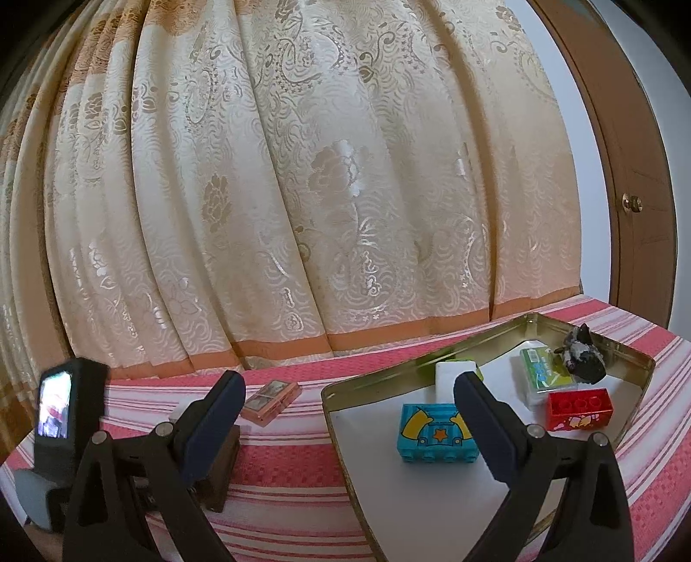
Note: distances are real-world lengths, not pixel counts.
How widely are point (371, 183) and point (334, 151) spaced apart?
0.219 feet

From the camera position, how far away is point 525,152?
0.31m

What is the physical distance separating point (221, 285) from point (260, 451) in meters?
0.26

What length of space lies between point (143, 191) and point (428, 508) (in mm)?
494

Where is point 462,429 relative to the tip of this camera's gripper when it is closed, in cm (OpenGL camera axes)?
(8.1, -5.7, -3.2)

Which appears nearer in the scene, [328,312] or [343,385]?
[343,385]

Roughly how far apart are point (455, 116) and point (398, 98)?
0.293 ft

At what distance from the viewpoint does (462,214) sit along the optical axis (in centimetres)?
34.5

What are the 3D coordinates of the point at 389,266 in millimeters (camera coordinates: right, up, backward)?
(57, 43, -362)

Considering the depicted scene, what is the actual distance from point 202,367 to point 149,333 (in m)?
0.12

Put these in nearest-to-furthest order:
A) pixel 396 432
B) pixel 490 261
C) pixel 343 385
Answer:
pixel 396 432 → pixel 343 385 → pixel 490 261

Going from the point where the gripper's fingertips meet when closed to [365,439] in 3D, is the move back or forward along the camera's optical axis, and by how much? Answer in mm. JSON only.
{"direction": "forward", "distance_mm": 83}

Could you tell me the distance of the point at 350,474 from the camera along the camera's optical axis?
6.98 inches

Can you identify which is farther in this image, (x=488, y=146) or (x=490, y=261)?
(x=490, y=261)

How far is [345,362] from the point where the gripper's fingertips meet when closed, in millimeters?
254

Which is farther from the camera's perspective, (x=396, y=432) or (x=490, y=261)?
(x=490, y=261)

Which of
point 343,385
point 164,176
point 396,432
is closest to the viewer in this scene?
point 396,432

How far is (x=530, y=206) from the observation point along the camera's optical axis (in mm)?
342

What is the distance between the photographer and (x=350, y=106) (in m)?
0.29

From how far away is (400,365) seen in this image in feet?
0.83

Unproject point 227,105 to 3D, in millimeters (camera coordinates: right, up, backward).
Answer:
(-167, 265, -267)

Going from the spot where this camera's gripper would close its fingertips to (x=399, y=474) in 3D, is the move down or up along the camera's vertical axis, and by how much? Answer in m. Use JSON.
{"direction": "down", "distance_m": 0.099}

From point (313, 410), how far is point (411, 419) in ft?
0.44

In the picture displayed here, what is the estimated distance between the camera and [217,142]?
11.60 inches

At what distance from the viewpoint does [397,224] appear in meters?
0.34

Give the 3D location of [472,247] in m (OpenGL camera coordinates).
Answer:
(0.185, 0.075, -0.361)

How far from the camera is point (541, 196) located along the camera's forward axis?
0.34 meters
